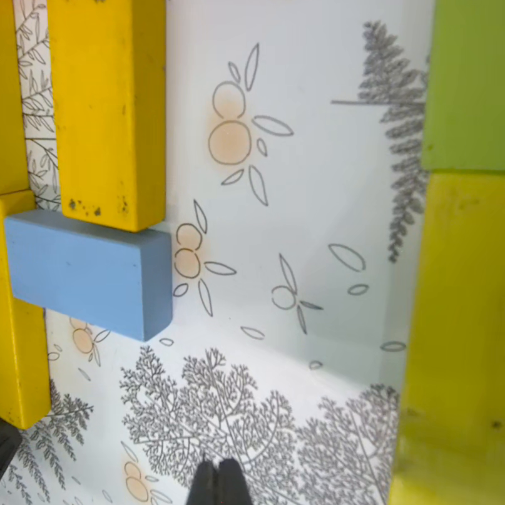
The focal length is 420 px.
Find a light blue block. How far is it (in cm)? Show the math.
Location: (95, 273)
Opposite edges: (79, 318), (96, 225)
Span in the image = sqrt((96 - 79)^2 + (318 - 225)^2) = 95 px
True span: about 3.0 cm
Distance = focal length * true span / span in the image = 420 * 3.0 / 95 = 13.3 cm
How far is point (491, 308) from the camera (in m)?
0.08
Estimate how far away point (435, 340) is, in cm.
8.5
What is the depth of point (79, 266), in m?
0.13
